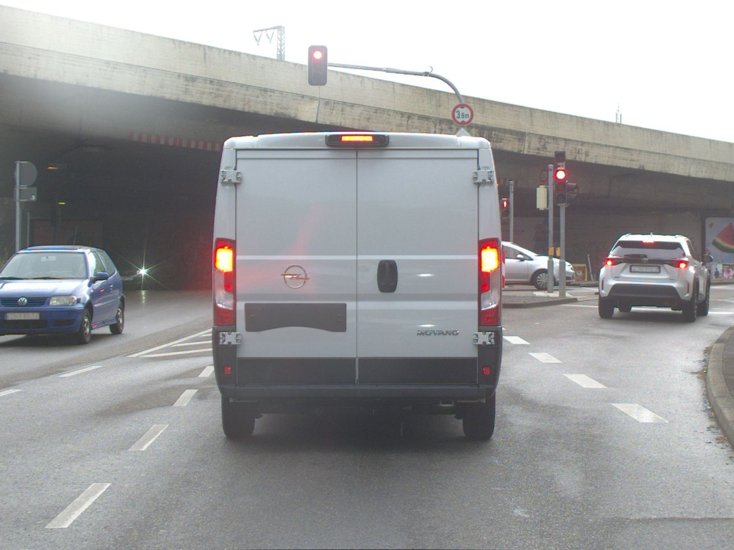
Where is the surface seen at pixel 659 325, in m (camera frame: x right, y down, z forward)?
(4.85, 0.83, 26.05)

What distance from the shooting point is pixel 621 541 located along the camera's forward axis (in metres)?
7.76

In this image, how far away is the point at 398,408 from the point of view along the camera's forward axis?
11.2 m

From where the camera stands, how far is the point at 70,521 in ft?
26.6

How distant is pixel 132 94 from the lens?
4517 cm

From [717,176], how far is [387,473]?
207 feet

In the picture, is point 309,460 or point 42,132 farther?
point 42,132

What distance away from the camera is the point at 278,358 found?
10872 mm

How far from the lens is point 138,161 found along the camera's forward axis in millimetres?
56664

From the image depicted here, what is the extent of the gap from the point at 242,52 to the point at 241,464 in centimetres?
3723

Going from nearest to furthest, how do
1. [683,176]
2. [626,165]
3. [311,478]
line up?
[311,478] < [626,165] < [683,176]

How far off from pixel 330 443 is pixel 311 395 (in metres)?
0.36

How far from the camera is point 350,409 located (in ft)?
38.2

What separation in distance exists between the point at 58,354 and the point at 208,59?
1052 inches

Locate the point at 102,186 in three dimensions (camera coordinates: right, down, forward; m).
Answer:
(-11.74, -3.89, 69.54)

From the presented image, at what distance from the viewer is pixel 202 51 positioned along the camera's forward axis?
4543 cm

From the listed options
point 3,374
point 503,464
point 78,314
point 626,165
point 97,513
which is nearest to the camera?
point 97,513

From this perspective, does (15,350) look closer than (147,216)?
Yes

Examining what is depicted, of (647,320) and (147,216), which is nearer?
(647,320)

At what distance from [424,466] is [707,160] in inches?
2356

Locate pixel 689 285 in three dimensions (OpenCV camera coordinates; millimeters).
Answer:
(5710, 184, 27895)

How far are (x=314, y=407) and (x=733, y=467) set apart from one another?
9.97 feet

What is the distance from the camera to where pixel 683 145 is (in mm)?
66264
